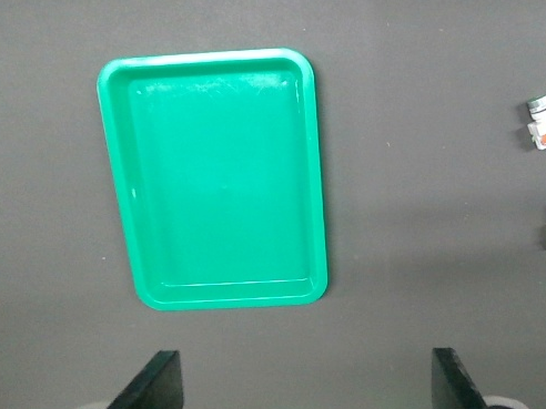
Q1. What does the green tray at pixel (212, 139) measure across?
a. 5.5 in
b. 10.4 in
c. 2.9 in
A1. b. 10.4 in

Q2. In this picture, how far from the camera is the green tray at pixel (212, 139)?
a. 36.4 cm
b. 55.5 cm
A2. b. 55.5 cm

